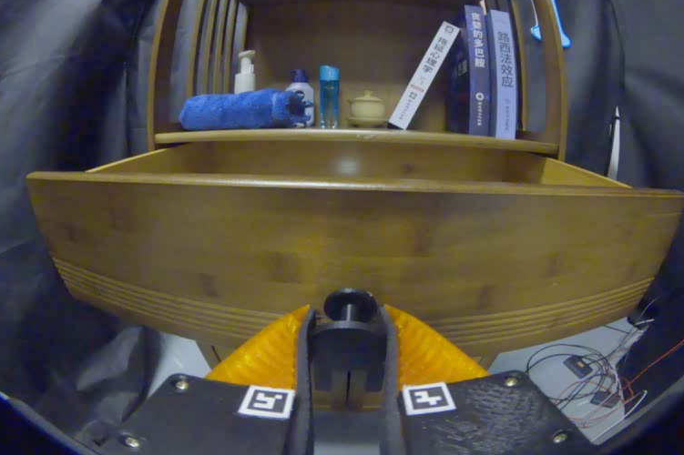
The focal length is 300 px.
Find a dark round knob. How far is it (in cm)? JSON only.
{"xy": [352, 300], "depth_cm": 14.8}
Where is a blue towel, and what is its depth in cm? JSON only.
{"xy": [262, 109], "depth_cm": 36.6}
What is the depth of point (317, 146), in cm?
39.6
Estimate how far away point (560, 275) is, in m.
0.156
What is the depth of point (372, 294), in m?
0.157
